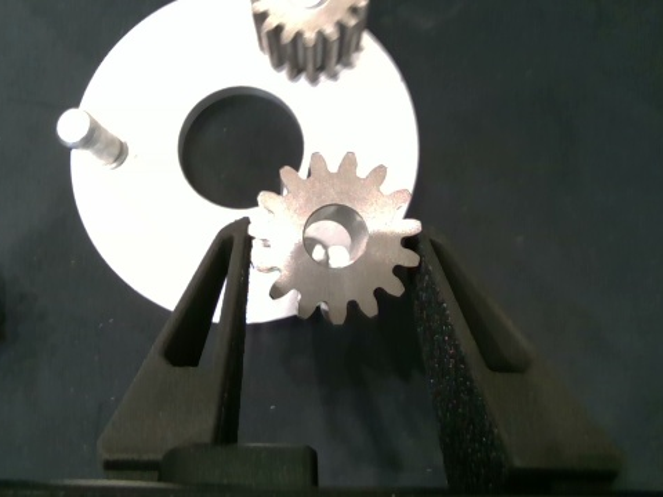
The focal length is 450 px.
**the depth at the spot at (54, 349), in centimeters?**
Maybe 16.7 centimeters.

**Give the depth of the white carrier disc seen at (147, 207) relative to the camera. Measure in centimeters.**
The camera is 17.1 centimeters from the white carrier disc seen at (147, 207).

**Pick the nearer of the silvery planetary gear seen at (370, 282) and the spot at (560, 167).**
Looks like the silvery planetary gear seen at (370, 282).

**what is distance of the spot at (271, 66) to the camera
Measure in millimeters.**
About 180 millimeters.

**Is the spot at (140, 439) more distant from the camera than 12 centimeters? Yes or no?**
No.

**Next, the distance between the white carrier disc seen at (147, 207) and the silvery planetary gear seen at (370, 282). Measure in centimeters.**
It's about 10.8 centimeters.

